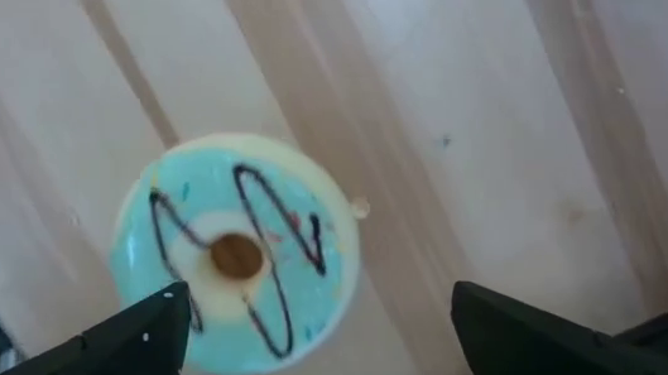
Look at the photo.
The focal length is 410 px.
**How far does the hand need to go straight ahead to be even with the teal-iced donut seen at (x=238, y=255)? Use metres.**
0.023m

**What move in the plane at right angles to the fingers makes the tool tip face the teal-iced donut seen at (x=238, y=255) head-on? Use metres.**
Left: 0.025m and up: 0.002m

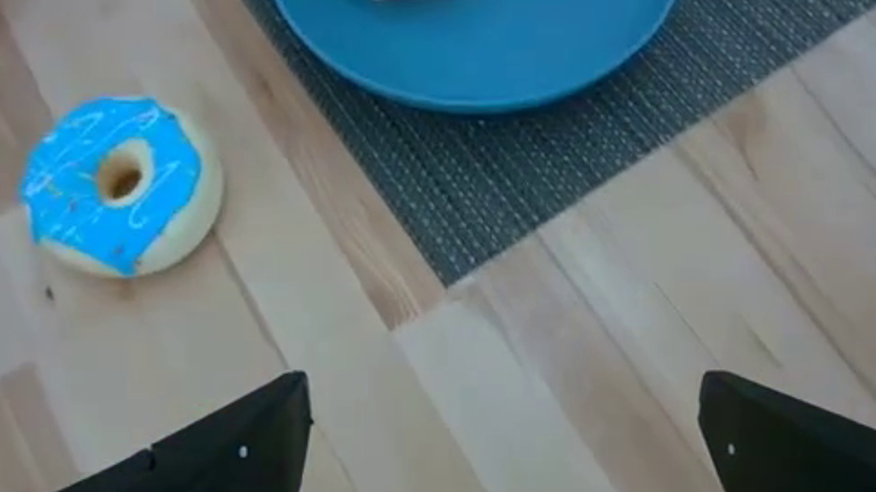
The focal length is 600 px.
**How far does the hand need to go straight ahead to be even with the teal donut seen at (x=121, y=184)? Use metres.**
0.163m

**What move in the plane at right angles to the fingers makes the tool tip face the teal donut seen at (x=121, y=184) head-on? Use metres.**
Left: 0.155m and up: 0.009m

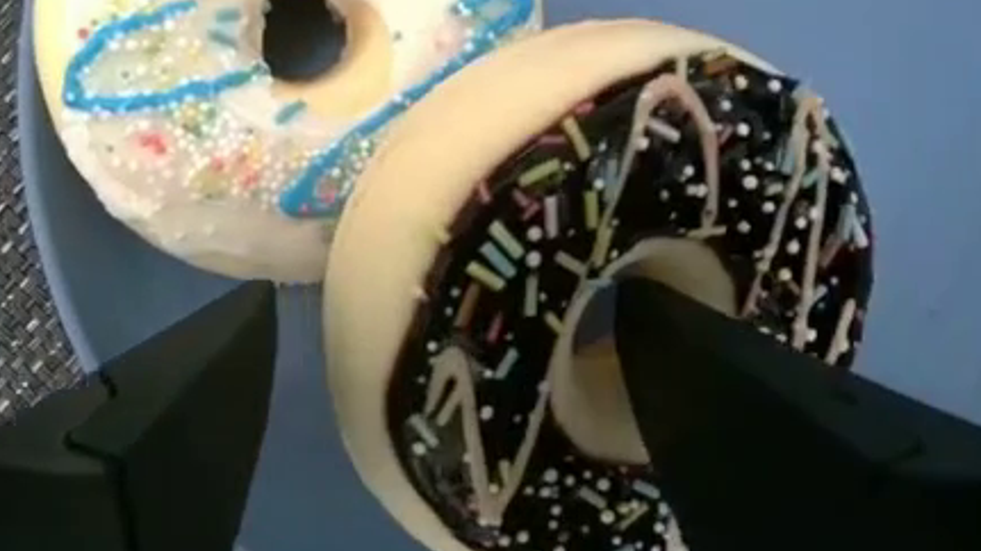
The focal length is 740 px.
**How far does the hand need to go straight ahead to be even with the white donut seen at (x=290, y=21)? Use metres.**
0.029m

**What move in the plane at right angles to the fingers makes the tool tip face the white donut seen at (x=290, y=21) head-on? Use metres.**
Left: 0.026m and up: 0.039m

